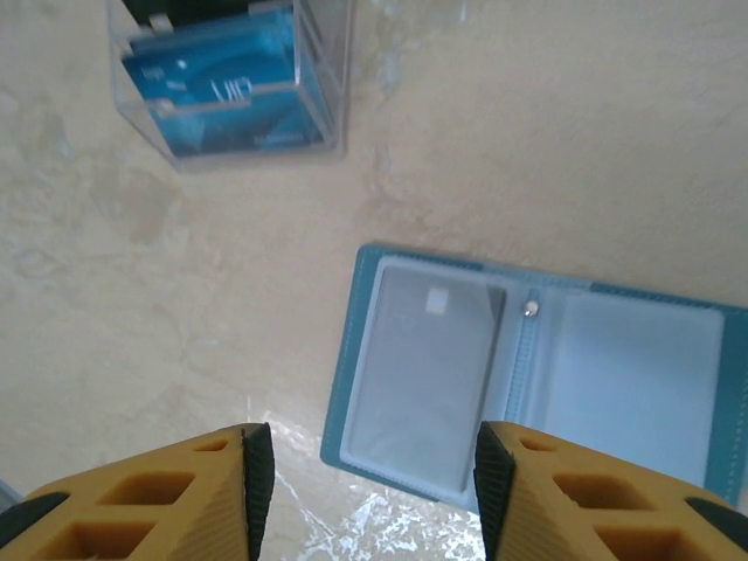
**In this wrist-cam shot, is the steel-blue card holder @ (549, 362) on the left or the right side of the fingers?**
right

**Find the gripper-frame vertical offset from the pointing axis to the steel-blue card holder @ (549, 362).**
4.1cm down

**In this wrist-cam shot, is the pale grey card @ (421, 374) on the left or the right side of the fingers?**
right

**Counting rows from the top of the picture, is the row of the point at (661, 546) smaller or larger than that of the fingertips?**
larger

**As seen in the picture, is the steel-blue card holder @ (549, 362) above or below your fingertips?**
above

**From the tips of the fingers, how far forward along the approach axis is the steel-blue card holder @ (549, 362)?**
8.1cm

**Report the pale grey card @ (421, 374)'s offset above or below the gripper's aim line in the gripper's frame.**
5.5cm down

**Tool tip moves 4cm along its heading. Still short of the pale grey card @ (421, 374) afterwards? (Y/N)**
Y

